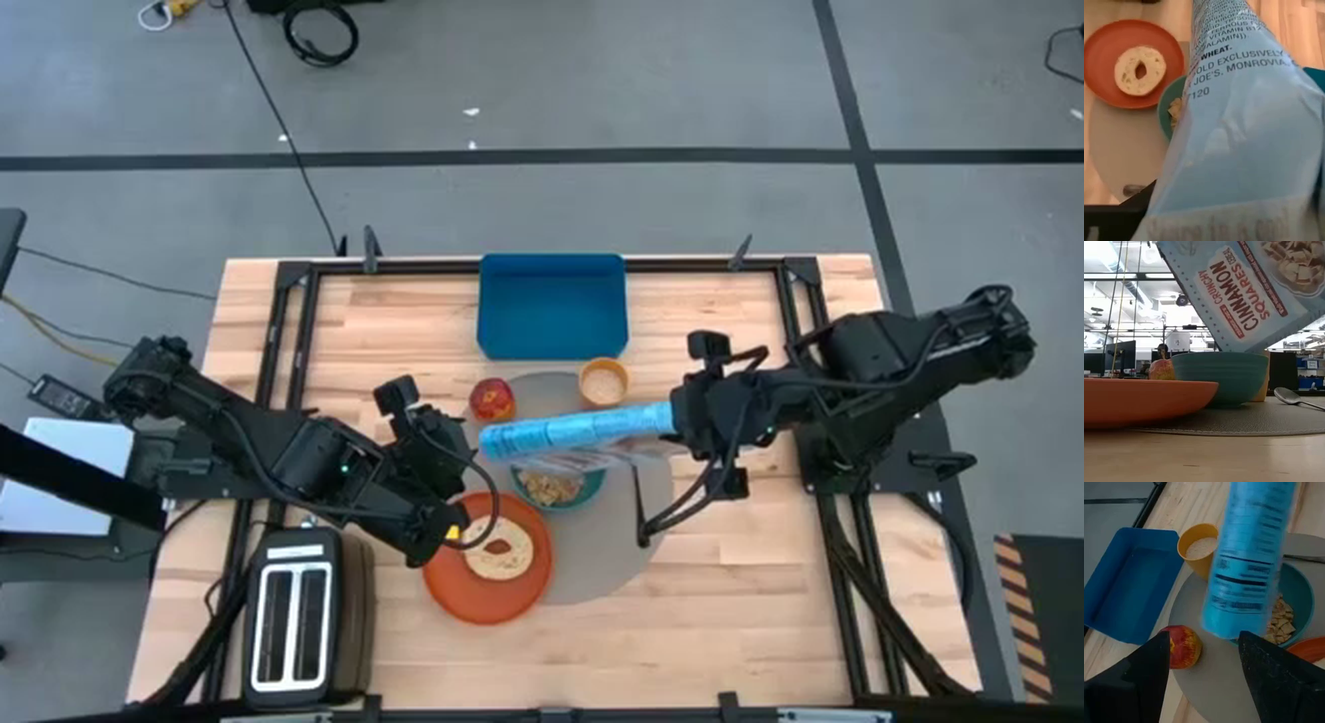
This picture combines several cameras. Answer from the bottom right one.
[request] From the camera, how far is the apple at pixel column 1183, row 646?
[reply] I'd estimate 32.8 cm.
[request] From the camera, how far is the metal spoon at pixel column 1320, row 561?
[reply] I'd estimate 40.1 cm.
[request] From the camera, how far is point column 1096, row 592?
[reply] I'd estimate 50.9 cm.
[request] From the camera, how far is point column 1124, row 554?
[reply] I'd estimate 56.0 cm.
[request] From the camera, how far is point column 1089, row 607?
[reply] I'd estimate 50.1 cm.
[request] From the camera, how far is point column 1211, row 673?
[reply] I'd estimate 37.3 cm.
